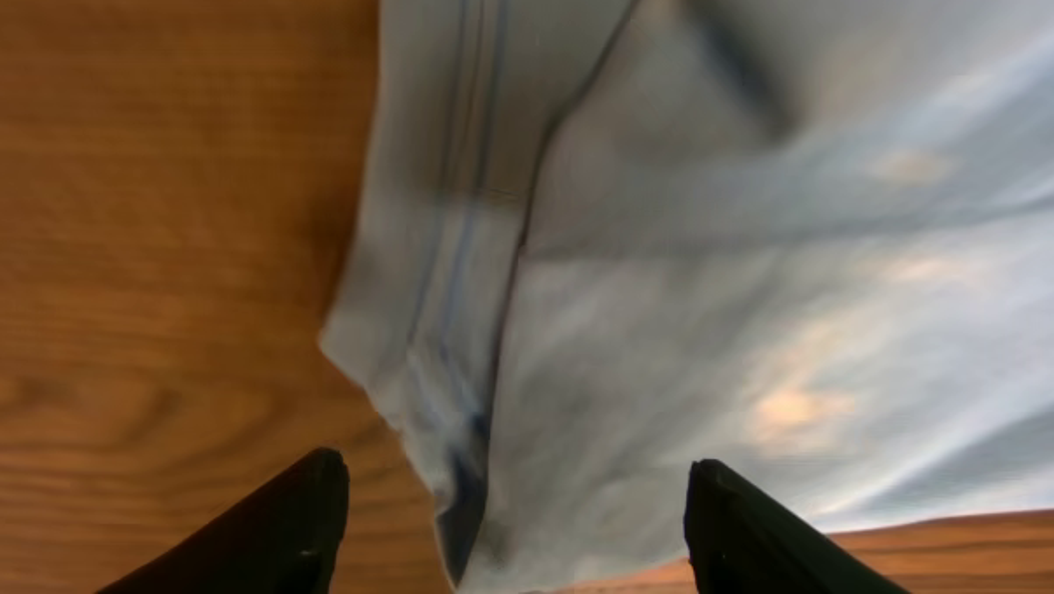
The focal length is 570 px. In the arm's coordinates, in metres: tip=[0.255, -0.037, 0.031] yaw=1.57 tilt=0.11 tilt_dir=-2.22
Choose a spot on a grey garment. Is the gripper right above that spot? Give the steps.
Grey garment: at (715, 253)
Going straight down, the gripper lands at: (531, 364)
Error right in the picture ≈ 0.037 m
Error up in the picture ≈ 0.029 m
Picture right, in the arm's axes = (cos(yaw), sin(yaw)) = (cos(1.57), sin(1.57)) = (0.001, 1.000)
Picture up, in the arm's axes = (-sin(yaw), cos(yaw)) = (-1.000, 0.001)
Move = error right × picture right + error up × picture up = 0.037 × (0.001, 1.000) + 0.029 × (-1.000, 0.001) = (-0.029, 0.037) m
Target = tip + move = (0.255, -0.037) + (-0.029, 0.037) = (0.226, 0.000) m
Distance to move = √((-0.029)² + 0.037²) = 0.047 m
Lined up (within 0.02 m)? 0.047 ≥ 0.02, so no
